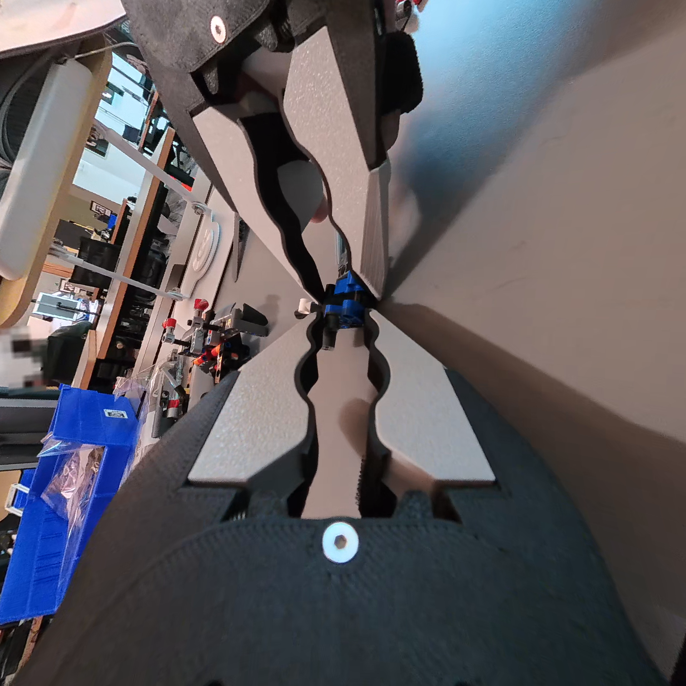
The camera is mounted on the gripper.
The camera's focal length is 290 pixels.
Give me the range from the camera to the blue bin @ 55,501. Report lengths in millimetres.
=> The camera is separated from the blue bin @ 55,501 by 490 mm.
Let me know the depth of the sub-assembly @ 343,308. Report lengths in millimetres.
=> The scene depth at the sub-assembly @ 343,308 is 146 mm.
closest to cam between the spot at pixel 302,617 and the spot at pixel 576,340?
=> Of the spot at pixel 302,617 and the spot at pixel 576,340, the shallower in depth is the spot at pixel 302,617.
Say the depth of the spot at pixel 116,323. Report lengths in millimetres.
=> Measured from the camera, the spot at pixel 116,323 is 1568 mm away.
